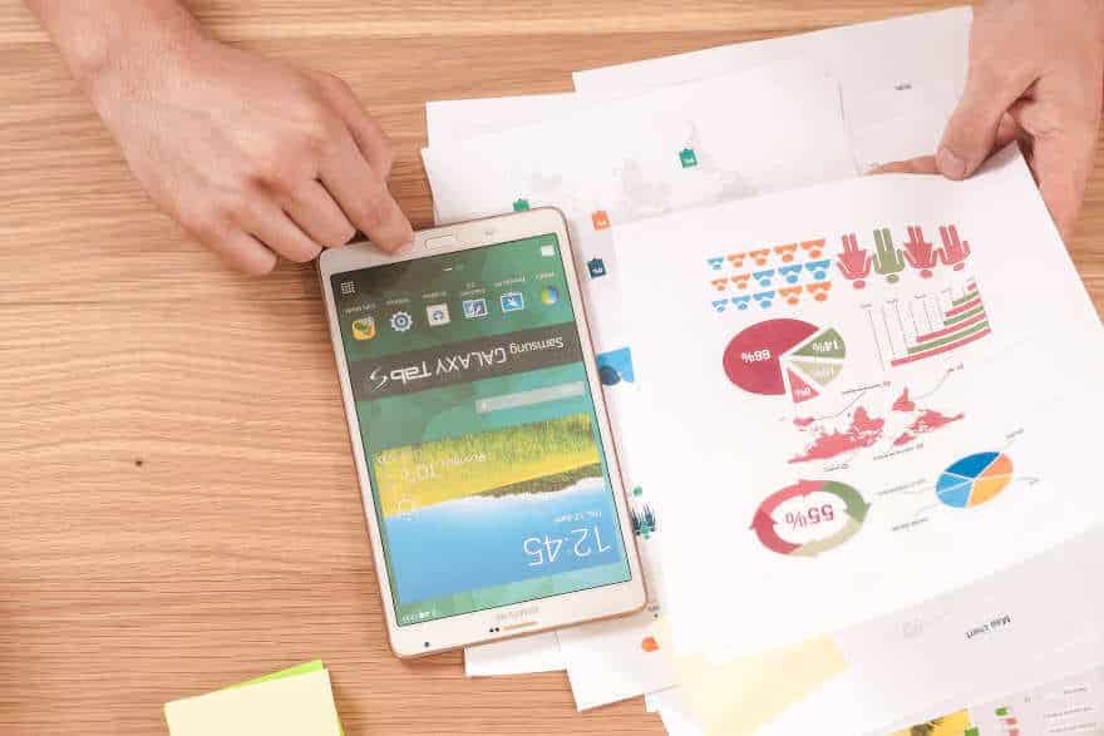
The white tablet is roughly 13cm across.
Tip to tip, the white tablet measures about 21cm.
